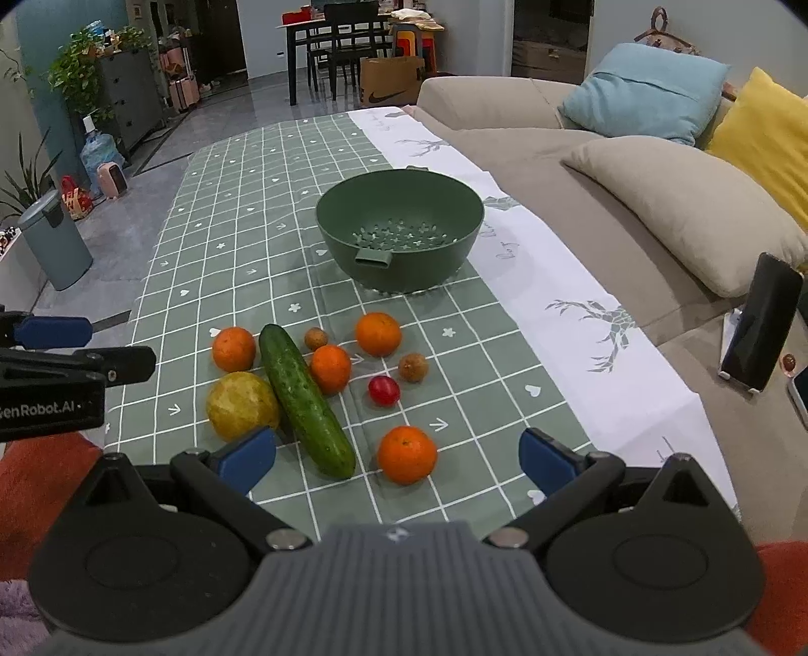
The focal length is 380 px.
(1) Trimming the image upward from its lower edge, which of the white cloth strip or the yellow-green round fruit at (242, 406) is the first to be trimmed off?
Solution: the yellow-green round fruit
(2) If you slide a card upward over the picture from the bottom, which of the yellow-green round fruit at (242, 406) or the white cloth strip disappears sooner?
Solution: the yellow-green round fruit
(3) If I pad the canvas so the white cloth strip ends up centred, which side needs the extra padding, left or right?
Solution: right
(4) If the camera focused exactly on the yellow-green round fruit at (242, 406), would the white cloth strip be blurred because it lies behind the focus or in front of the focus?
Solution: behind the focus
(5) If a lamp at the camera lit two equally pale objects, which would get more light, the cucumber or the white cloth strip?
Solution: the cucumber
